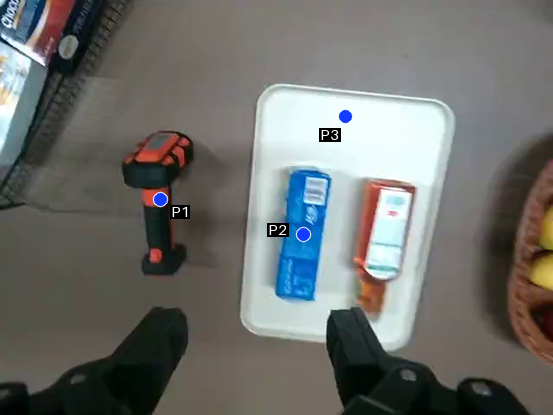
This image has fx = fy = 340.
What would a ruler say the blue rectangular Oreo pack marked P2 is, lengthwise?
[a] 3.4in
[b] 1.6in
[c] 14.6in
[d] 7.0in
d
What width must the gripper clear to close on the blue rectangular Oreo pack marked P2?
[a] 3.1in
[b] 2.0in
b
